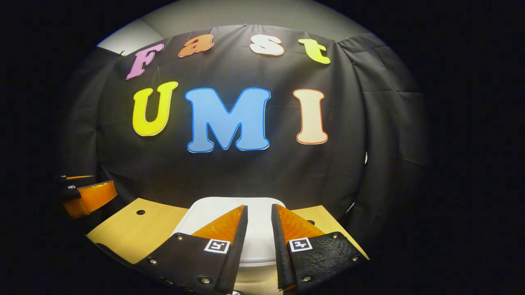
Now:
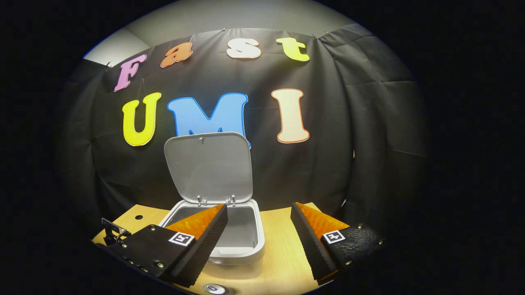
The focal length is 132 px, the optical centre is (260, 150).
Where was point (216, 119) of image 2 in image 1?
[236, 113]
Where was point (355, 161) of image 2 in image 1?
[366, 167]
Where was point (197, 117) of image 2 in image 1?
[217, 109]
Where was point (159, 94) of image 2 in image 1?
[175, 83]
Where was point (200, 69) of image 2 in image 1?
[221, 61]
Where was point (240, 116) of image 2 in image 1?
[261, 113]
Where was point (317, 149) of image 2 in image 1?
[333, 152]
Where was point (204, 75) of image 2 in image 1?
[225, 67]
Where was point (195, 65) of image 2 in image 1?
[216, 57]
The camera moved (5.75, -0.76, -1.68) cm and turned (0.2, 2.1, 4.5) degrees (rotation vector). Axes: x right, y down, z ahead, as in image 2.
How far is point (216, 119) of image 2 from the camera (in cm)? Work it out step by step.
Match in image 1: (236, 113)
Lens distortion: too large to triangulate
Depth by eye ≈ 50.1 cm
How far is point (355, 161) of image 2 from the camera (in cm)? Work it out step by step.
Match in image 1: (366, 167)
Lens distortion: too large to triangulate
Depth by eye ≈ 61.3 cm
